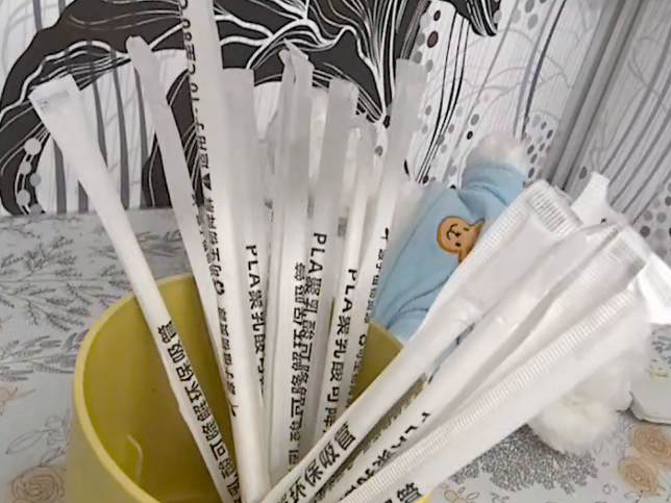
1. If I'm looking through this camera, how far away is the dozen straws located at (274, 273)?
approx. 26.0 centimeters
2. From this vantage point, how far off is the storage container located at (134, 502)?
approx. 17.4 centimeters
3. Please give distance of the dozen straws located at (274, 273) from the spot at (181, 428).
approx. 7.7 centimeters
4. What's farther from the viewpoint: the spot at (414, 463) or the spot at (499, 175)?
the spot at (499, 175)
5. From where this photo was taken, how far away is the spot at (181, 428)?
approx. 28.8 centimeters
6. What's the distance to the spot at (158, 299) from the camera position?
approx. 23.8 centimeters
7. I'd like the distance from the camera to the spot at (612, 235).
approx. 19.5 centimeters
